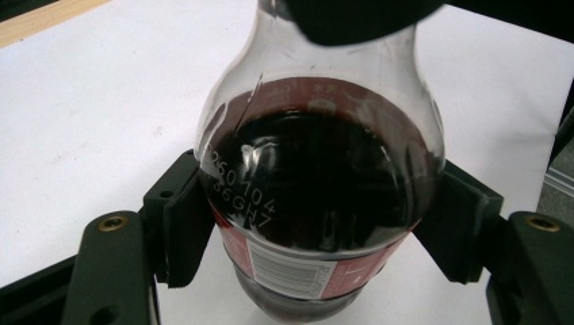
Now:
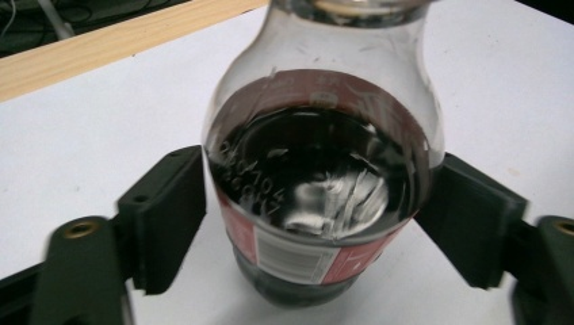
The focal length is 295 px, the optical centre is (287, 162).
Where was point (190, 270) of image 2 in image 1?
[81, 160]
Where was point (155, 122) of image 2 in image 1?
[47, 82]
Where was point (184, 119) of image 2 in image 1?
[71, 77]
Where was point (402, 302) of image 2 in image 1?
hidden
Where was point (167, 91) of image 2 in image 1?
[55, 61]
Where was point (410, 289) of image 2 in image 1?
hidden
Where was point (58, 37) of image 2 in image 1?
out of view
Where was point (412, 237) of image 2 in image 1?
hidden
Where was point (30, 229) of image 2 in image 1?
out of view
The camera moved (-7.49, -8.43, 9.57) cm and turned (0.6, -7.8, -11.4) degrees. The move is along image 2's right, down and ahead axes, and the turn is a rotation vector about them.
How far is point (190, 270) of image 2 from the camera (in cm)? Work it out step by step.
Match in image 1: (81, 160)
Lens distortion: small
Corrected for the turn = (81, 160) rotated by (-0.6, 7.8, 11.4) degrees = (139, 129)
Disparity in y = 129 - 270 = -141 px
Pixels from centre = 129 - 162 = -33 px
Depth = (focal length * move down - pixels from centre * move ahead) / disparity = (295 * (-8.43) - (-33) * 9.57) / (-141) = (-2486.85 - (-315.81)) / (-141) = -2171.04 / (-141) = 15.4 cm
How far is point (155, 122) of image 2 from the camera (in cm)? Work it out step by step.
Match in image 1: (47, 82)
Lens distortion: small
Corrected for the turn = (47, 82) rotated by (-0.6, 7.8, 11.4) degrees = (125, 54)
Disparity in y = 54 - 122 = -68 px
Pixels from centre = 54 - 162 = -108 px
Depth = (focal length * move down - pixels from centre * move ahead) / disparity = (295 * (-8.43) - (-108) * 9.57) / (-68) = (-2486.85 - (-1033.56)) / (-68) = -1453.29 / (-68) = 21.4 cm
